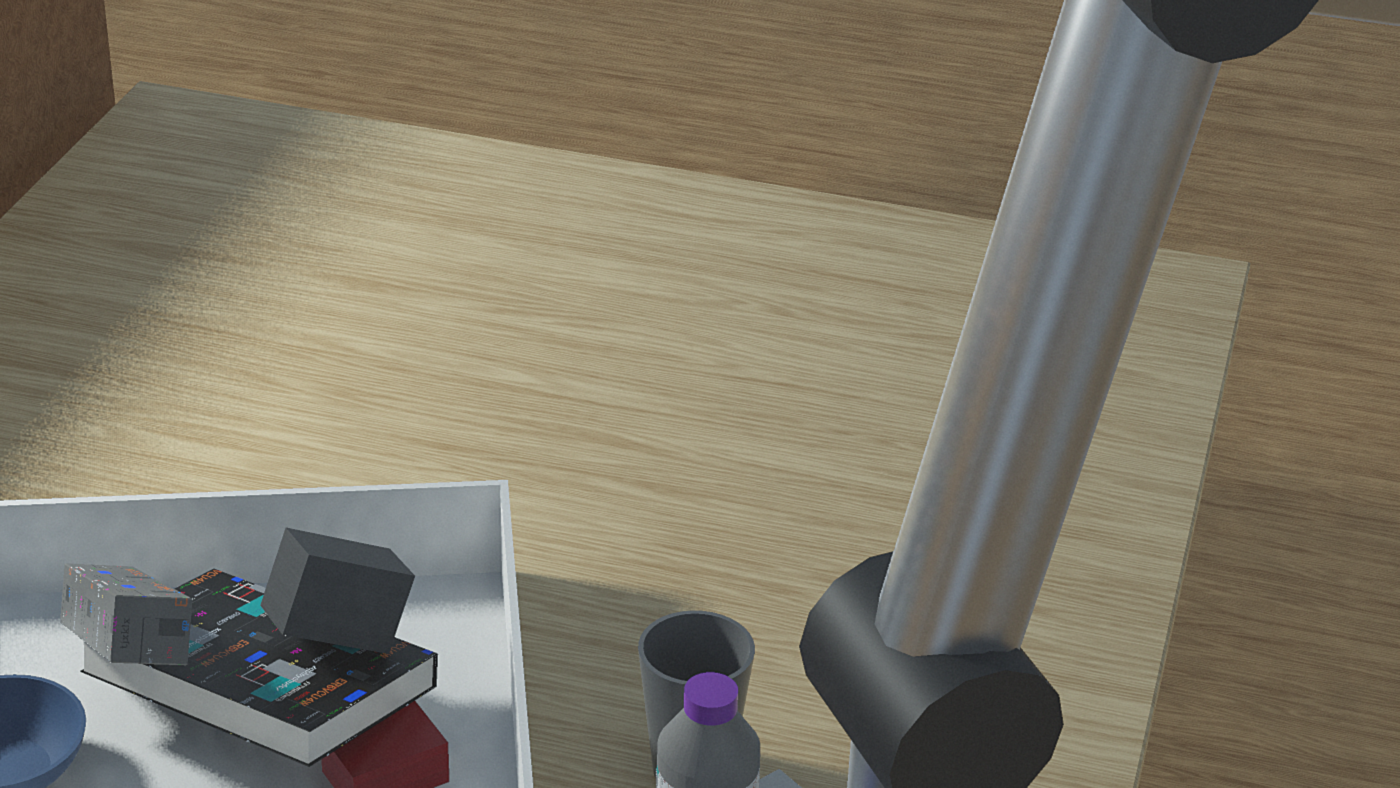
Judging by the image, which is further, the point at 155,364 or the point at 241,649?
the point at 155,364

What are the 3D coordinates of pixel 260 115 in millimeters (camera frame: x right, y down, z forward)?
(-380, -241, 2293)

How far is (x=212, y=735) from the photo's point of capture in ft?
5.33

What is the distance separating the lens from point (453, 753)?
1.62 m

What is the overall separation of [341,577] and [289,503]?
15.1 cm

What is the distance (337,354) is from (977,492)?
79.7 cm

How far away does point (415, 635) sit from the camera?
67.33 inches

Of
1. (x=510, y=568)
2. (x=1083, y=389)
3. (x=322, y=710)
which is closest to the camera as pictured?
(x=1083, y=389)

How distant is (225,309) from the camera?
2033 millimetres

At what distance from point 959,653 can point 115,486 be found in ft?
2.40

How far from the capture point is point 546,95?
3660 millimetres

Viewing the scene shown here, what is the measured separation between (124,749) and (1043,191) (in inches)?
27.80

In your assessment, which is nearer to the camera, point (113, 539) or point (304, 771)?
point (304, 771)

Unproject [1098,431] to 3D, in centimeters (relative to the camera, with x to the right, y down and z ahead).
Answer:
(29.0, 2.7, 192.9)

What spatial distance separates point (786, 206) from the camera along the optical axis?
218.7 cm

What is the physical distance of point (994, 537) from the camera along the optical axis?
131.4cm

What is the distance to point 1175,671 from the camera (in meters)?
2.67
